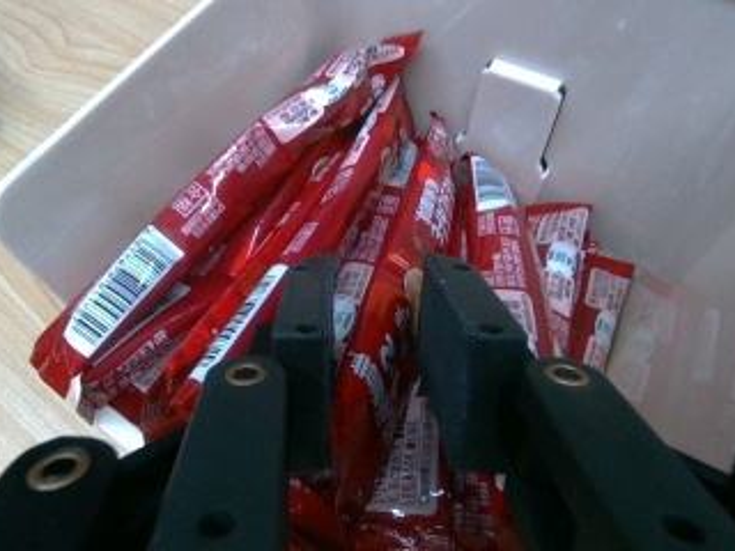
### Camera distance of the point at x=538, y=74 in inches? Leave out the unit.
6.0

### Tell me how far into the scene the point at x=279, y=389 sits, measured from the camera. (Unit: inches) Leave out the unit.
2.6

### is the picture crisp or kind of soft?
it's kind of soft, so the small print on the wrappers is hard to read.

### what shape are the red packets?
they're long, thin and stick-like, with flattened ends.

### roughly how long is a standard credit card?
it's about 8.5 centimetres long.

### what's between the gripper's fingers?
a red wrapped packet

